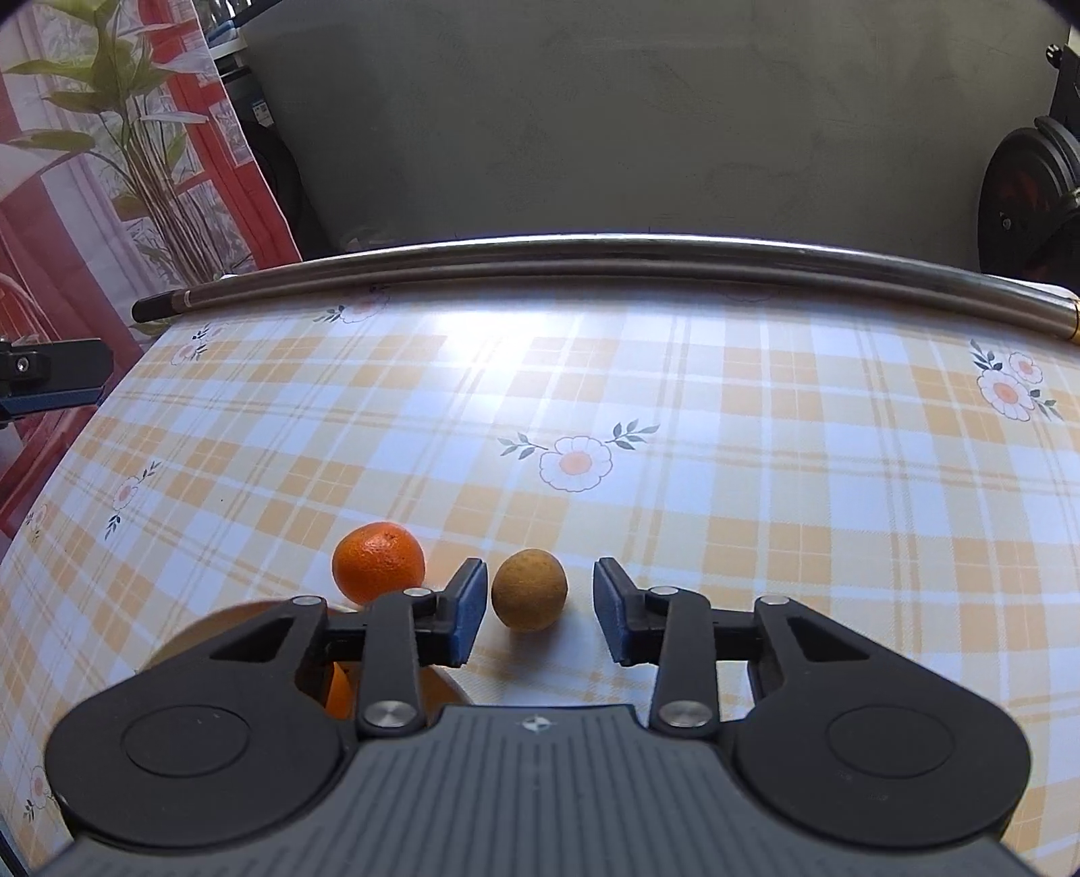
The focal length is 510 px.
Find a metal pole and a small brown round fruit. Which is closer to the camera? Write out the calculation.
Metal pole: pixel (608, 264), depth ≈ 29.1 cm
Small brown round fruit: pixel (528, 589), depth ≈ 15.5 cm
Compare the depths: 15.5 < 29.1
Closer to the camera: small brown round fruit
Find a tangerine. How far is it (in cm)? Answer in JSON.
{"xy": [379, 562], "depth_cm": 16.6}
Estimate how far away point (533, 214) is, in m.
1.308
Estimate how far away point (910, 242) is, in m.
0.968
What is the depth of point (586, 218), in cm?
127.5
